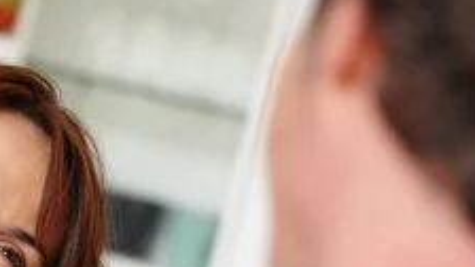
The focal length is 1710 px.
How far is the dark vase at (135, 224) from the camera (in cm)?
338.5
